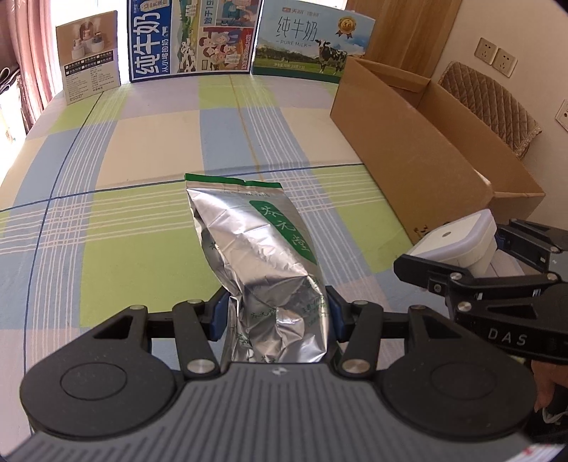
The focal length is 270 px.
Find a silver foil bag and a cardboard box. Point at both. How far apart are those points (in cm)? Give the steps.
Silver foil bag: at (257, 246), depth ~ 13.6 cm
Cardboard box: at (436, 162), depth ~ 24.6 cm
Offset in the image plane ~ 19.8 cm
Depth offset = 24.6 - 13.6 = 11.0 cm
Straight-line distance = sqrt(offset in the image plane**2 + depth offset**2) = sqrt(19.8**2 + 11.0**2) = 22.7 cm
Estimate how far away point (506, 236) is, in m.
0.14
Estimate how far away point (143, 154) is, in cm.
32.1
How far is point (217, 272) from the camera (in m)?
0.14
